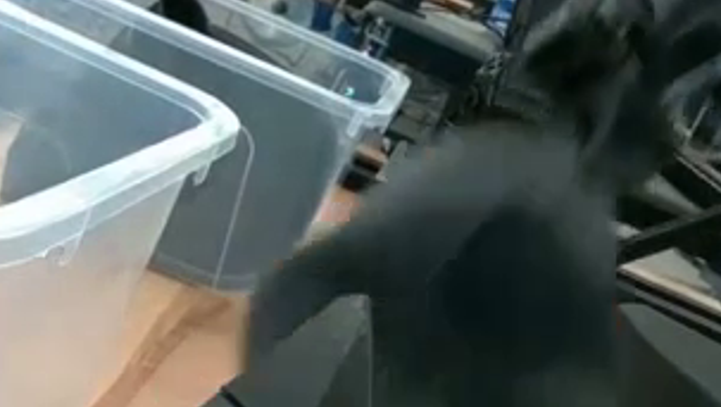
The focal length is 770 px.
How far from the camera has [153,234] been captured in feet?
1.137

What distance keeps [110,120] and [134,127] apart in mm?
12

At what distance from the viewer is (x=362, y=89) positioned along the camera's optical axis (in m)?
0.582

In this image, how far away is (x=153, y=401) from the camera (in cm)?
37.5

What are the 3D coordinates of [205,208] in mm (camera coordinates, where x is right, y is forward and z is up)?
(-92, 479, -3)

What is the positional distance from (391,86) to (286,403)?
0.482 meters

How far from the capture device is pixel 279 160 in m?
0.462

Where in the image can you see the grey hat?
(546,241)

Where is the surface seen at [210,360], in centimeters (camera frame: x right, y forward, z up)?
(-8.0, 42.5, -8.5)

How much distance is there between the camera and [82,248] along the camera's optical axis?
0.278 meters

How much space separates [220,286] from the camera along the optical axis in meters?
0.499

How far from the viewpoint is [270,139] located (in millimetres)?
456

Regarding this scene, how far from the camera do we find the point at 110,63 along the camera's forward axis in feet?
1.177
